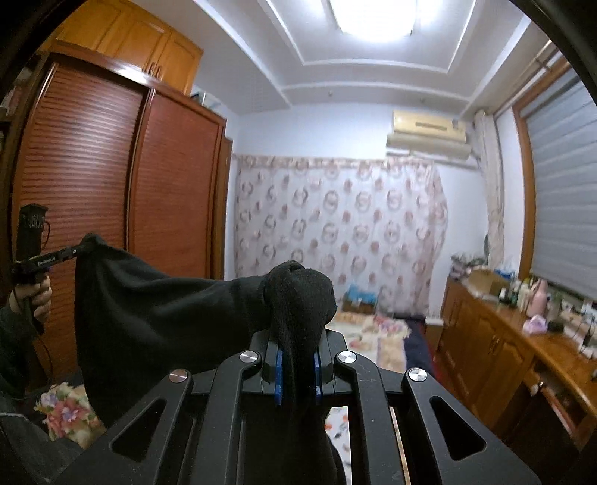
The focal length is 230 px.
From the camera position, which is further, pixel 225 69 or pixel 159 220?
pixel 225 69

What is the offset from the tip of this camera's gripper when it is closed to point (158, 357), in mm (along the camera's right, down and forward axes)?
(-107, 42, 11)

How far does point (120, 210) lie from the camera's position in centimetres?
81.4

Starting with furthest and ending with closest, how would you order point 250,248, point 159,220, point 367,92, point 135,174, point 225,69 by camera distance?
1. point 250,248
2. point 367,92
3. point 225,69
4. point 159,220
5. point 135,174

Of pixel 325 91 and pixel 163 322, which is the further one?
pixel 325 91

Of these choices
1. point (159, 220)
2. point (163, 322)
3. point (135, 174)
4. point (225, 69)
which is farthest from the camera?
point (225, 69)

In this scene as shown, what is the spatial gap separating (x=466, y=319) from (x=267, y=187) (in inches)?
84.33

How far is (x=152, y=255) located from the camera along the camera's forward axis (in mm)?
1031

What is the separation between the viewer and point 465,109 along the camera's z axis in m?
1.42

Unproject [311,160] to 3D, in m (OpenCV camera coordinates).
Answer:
(0.128, -0.888, 2.101)

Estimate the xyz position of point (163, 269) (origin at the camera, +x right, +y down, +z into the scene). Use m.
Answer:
(-0.733, 0.084, 1.118)

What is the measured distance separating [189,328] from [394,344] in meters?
1.27

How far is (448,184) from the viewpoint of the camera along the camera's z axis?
176.2 centimetres

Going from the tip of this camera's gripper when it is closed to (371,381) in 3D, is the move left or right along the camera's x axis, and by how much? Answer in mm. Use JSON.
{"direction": "right", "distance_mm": 23}

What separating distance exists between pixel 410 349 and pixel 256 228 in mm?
1785

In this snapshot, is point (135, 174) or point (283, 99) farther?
point (283, 99)

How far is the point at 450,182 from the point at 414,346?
5.067 ft

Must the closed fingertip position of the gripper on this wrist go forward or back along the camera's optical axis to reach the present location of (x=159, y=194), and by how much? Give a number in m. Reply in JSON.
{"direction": "forward", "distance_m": 0.885}

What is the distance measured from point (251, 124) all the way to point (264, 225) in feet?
3.76

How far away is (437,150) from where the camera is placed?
5.503 ft

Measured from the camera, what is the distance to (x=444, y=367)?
1546mm

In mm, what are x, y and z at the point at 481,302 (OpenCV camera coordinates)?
(1230, 329, 1179)

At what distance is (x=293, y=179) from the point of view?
2.17 meters

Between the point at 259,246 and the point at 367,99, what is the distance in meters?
1.83

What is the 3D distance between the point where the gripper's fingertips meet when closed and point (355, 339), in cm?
122.8

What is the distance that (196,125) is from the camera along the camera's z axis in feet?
3.77

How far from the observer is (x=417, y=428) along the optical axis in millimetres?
47
